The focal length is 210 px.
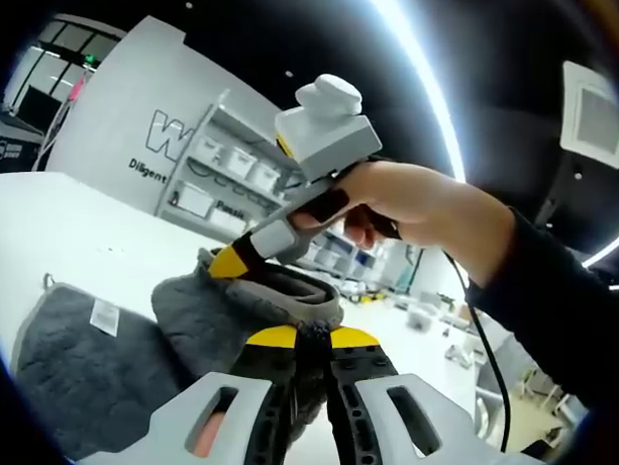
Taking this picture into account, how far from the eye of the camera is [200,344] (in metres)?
0.125

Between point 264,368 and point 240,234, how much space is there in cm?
265.2

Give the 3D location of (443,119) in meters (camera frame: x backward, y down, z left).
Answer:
(-1.644, -1.143, -1.374)

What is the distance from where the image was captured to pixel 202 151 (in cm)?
189.9

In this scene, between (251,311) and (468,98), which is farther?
(468,98)

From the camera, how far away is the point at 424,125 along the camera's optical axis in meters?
2.439

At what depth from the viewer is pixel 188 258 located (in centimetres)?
53.4

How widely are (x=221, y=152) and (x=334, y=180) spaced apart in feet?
7.725

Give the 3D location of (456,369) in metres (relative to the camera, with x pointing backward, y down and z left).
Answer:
(-0.422, 0.409, -0.437)

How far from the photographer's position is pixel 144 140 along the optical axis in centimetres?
175.3

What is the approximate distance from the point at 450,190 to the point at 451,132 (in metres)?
2.416

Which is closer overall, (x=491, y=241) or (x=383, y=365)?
(x=383, y=365)

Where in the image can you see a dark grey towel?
(84, 362)

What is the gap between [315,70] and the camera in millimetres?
2067

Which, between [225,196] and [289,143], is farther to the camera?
[225,196]

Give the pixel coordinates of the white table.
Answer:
(43, 220)

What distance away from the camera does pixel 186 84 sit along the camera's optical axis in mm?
1840

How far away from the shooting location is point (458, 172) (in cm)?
232.2

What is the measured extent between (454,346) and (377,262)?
432.1cm
